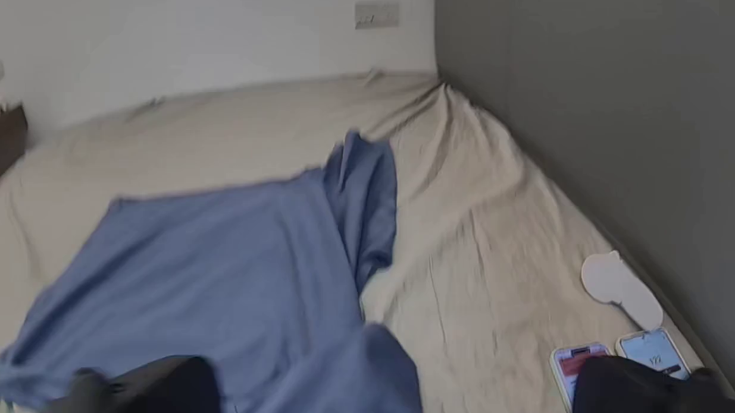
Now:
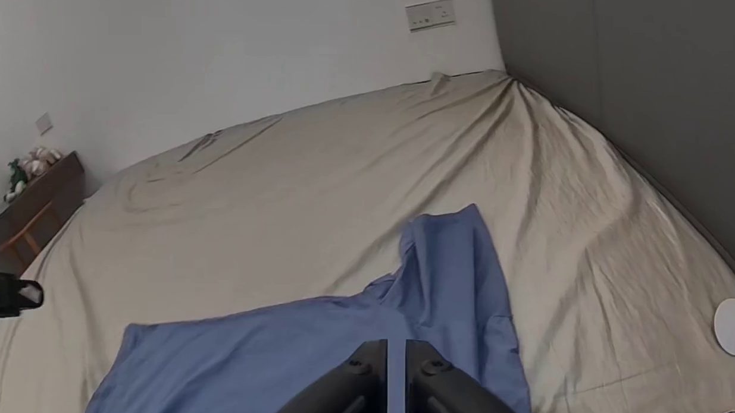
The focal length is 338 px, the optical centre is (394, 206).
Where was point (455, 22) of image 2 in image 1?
[398, 24]
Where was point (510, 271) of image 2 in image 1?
[403, 219]
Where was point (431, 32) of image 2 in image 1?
[375, 31]
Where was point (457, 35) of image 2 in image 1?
[399, 37]
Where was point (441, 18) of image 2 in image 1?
[386, 19]
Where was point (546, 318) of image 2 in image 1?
[426, 253]
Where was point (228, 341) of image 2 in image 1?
[154, 263]
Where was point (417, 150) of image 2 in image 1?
[342, 128]
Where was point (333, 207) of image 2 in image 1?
[260, 165]
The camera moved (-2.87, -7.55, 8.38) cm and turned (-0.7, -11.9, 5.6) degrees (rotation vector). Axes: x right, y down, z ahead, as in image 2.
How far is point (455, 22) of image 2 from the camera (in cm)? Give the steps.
Match in image 1: (398, 24)
Lens distortion: too large to triangulate
Depth by eye ≈ 116.3 cm
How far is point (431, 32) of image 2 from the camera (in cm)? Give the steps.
Match in image 1: (375, 31)
Lens distortion: too large to triangulate
Depth by eye ≈ 118.8 cm
